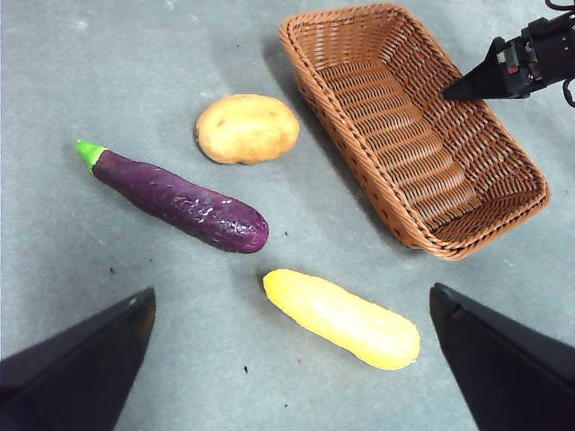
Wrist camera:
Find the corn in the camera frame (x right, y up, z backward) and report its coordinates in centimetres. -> (3.5, -7.8, -30.7)
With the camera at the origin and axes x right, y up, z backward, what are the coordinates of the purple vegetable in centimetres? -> (-8.8, 1.2, -31.5)
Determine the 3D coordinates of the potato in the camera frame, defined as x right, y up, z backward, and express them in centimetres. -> (-4.2, 7.6, -35.6)
